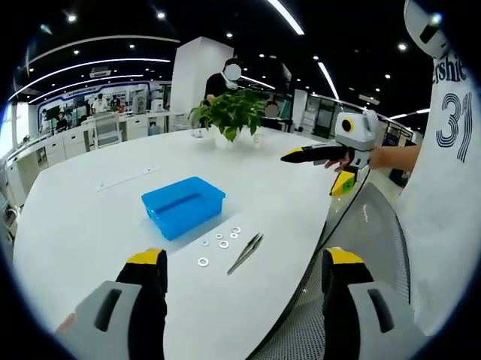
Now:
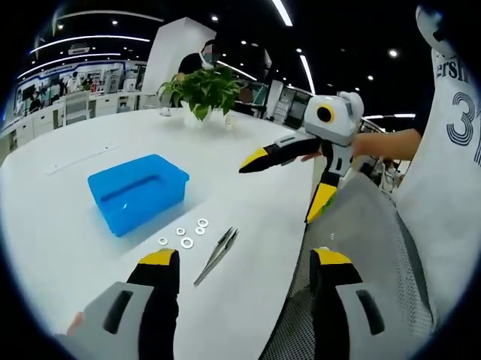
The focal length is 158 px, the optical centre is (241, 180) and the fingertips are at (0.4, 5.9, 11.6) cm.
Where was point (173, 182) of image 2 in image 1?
[212, 199]
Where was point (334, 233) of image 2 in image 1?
[348, 235]
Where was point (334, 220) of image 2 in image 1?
[348, 224]
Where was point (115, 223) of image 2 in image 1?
[168, 229]
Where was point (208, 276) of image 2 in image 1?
[238, 269]
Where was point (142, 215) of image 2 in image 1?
[189, 224]
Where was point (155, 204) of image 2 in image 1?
[199, 216]
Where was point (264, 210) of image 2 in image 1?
[287, 218]
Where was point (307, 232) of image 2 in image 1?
[324, 233]
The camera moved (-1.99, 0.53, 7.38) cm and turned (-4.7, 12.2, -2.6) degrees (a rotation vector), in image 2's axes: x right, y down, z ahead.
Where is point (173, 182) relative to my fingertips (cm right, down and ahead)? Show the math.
Same point in image 1: (212, 199)
Lens distortion: small
Without the rotation = (212, 199) rotated by (4.7, -12.2, 2.6) degrees = (175, 185)
Shift in y = 185 − 182 = 3 px, too small to triangulate
Depth by eye ≈ 29.4 cm
Right of the camera ≈ -13.3 cm
Down from the camera ≈ 0.4 cm
From the fingertips = (right, down, depth) − fingertips = (-13.3, 0.4, 29.4) − (0.4, 5.9, 11.6) = (-13.7, -5.5, 17.8) cm
Between the fingers? no
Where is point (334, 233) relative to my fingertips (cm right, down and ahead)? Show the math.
Same point in image 1: (348, 235)
Lens distortion: too large to triangulate
Depth by eye ≈ 26.3 cm
Right of the camera ≈ 18.7 cm
Down from the camera ≈ 10.6 cm
From the fingertips = (right, down, depth) − fingertips = (18.7, 10.6, 26.3) − (0.4, 5.9, 11.6) = (18.3, 4.7, 14.7) cm
Between the fingers? no
